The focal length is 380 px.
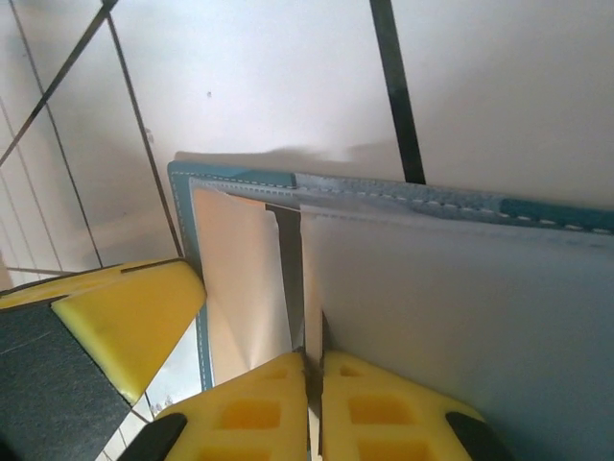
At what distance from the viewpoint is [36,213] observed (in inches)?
11.35

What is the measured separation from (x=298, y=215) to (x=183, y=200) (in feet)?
0.17

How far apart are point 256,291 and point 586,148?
0.08m

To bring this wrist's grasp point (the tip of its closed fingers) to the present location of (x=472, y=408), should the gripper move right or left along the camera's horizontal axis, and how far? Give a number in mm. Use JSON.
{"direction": "right", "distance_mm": 28}

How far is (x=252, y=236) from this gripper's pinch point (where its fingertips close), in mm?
38

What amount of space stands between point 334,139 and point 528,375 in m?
0.06

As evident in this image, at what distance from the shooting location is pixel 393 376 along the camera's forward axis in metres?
0.08

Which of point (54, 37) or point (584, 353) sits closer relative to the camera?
point (584, 353)

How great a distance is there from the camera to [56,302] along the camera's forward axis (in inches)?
3.77

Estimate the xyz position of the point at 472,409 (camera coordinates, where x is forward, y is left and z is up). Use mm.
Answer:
(66, -29, -31)

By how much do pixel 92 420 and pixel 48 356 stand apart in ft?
0.07

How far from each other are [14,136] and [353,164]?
29.1 cm

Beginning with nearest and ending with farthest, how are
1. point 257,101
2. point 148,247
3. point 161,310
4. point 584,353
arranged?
point 584,353
point 257,101
point 161,310
point 148,247

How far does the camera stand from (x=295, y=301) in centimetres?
9.6

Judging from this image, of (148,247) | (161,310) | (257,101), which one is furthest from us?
(148,247)

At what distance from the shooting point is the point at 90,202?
0.636 ft

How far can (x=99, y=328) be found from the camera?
100 mm

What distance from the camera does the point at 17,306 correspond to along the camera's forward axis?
97 mm

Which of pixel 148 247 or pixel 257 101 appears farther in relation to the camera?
pixel 148 247

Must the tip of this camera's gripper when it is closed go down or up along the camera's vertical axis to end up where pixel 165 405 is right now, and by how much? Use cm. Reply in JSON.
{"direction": "down", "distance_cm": 6.0}

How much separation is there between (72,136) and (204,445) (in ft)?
0.59

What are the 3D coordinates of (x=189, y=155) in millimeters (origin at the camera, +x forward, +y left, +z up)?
(118, 36, 25)

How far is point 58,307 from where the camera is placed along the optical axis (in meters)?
0.10

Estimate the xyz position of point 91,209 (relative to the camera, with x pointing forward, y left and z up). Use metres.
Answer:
(0.196, 0.112, 0.013)

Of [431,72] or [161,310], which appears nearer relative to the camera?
[431,72]

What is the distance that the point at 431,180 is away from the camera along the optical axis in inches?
2.63

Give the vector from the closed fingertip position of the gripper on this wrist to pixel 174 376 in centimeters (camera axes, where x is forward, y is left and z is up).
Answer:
(9.0, 6.6, -3.4)
